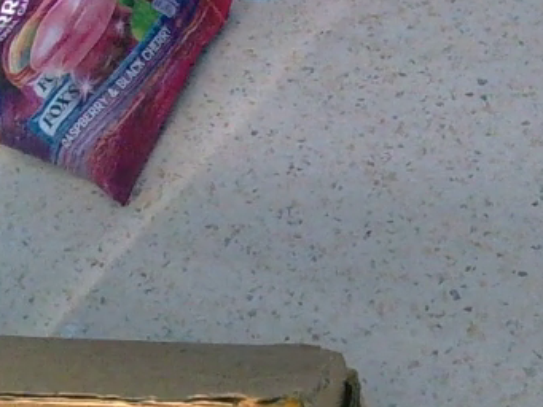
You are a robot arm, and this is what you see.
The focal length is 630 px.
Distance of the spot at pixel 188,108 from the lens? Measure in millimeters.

318

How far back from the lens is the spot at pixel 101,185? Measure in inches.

11.6

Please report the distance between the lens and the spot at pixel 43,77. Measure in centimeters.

29.8

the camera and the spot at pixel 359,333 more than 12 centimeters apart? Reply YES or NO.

YES

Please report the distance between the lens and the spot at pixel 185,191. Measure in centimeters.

29.6

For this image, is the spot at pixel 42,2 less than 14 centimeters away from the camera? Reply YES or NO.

NO

